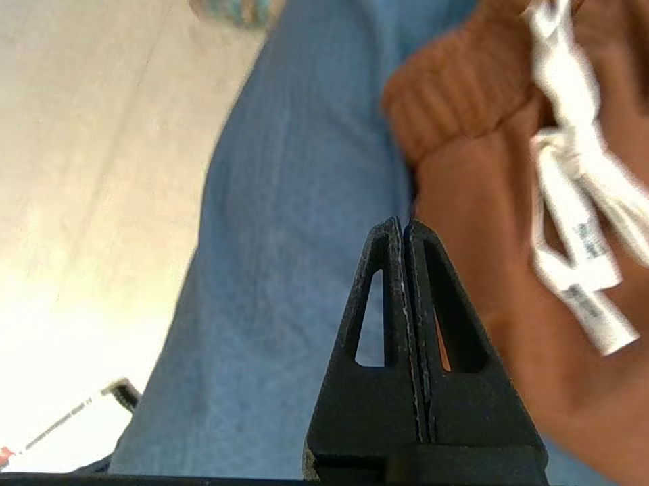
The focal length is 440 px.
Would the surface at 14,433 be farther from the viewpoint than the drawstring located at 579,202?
yep
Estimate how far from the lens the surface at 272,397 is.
Maybe 19.7 centimeters.
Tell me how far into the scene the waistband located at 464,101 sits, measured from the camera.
The camera is 17.1 centimeters from the waistband located at 464,101.
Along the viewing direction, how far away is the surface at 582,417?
Roughly 15.3 centimeters.
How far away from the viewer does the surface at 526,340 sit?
About 15.3 centimeters.
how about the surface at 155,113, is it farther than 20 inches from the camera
yep
